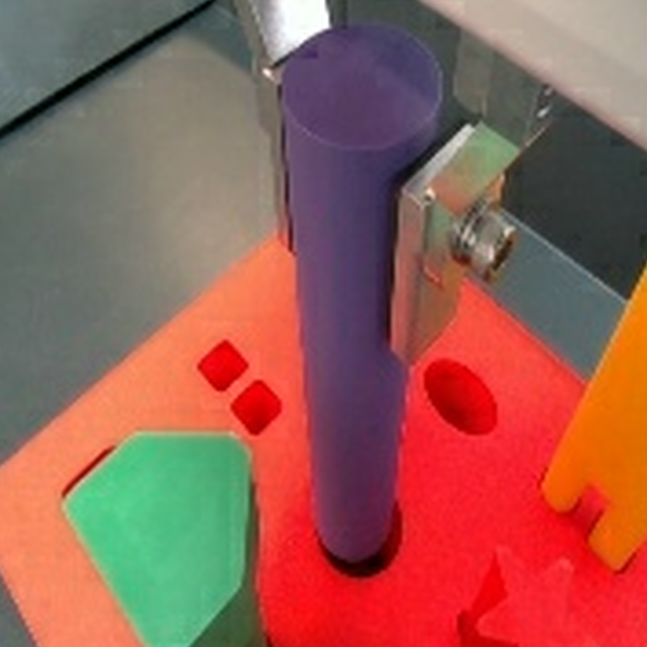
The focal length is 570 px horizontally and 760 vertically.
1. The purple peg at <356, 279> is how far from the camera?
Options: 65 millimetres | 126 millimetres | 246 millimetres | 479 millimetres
126 millimetres
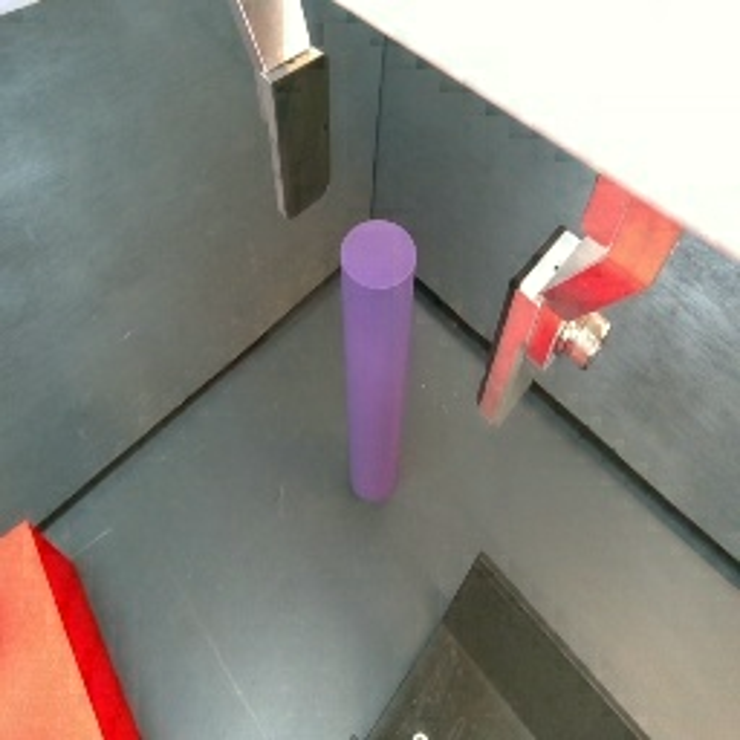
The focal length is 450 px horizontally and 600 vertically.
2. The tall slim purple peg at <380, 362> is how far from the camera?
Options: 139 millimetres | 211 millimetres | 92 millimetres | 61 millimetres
211 millimetres
